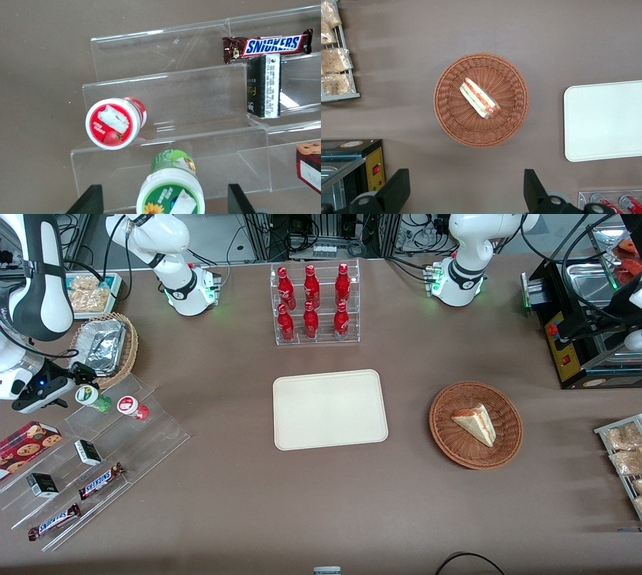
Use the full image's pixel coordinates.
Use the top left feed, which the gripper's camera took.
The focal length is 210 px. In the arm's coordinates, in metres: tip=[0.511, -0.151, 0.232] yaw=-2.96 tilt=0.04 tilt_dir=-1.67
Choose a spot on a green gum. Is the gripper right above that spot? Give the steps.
Green gum: at (170, 201)
Where the gripper would land: (167, 179)
Gap right in the image ≈ 0.002 m
Gap up in the image ≈ -0.016 m
Image right, in the arm's axes = (cos(yaw), sin(yaw)) = (cos(-2.96), sin(-2.96)) = (-0.984, -0.181)
Image up, in the arm's axes = (-sin(yaw), cos(yaw)) = (0.181, -0.984)
Move = gap right × image right + gap up × image up = 0.002 × (-0.984, -0.181) + (-0.016) × (0.181, -0.984) = (-0.005, 0.015) m
Goal = tip + move = (0.511, -0.151) + (-0.005, 0.015) = (0.506, -0.136) m
Distance to move = √((-0.005)² + 0.015²) = 0.016 m
Lined up (within 0.02 m)? 0.016 < 0.02, so yes
